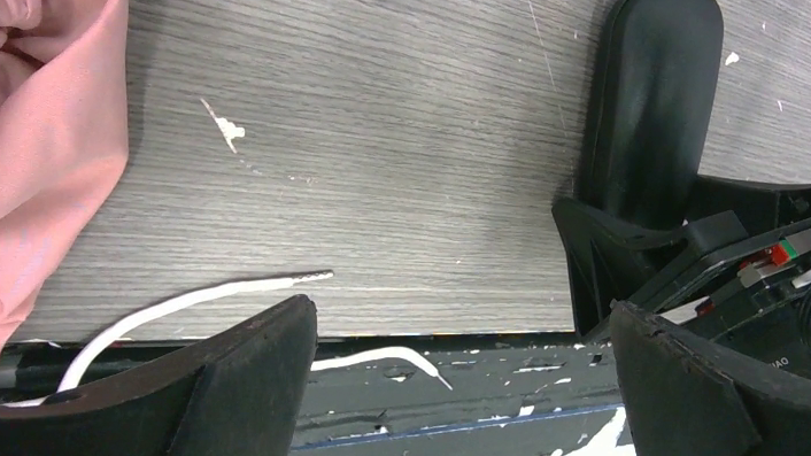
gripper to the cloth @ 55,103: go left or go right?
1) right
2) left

2) left

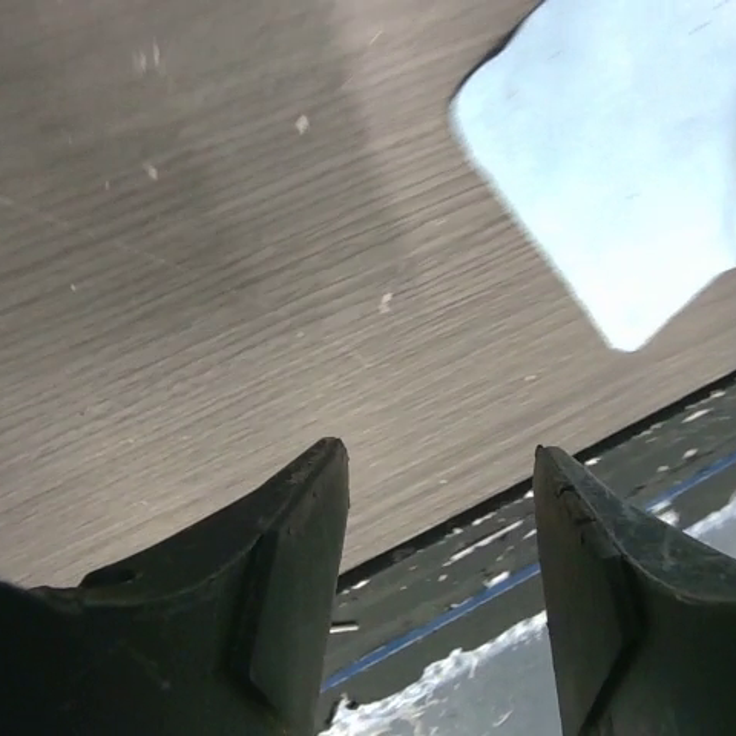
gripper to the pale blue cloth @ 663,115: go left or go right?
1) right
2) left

1) right

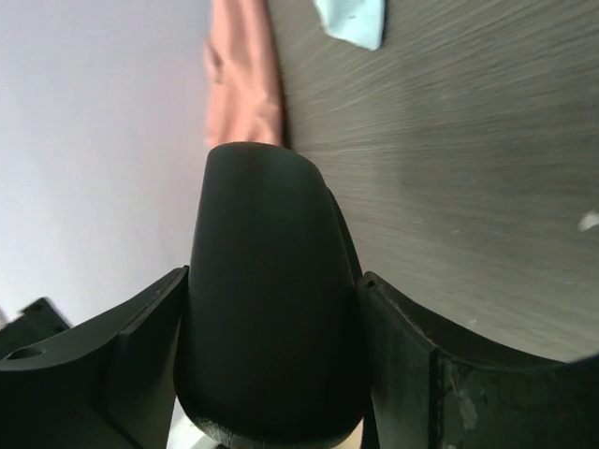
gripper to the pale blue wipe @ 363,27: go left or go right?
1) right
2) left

1) right

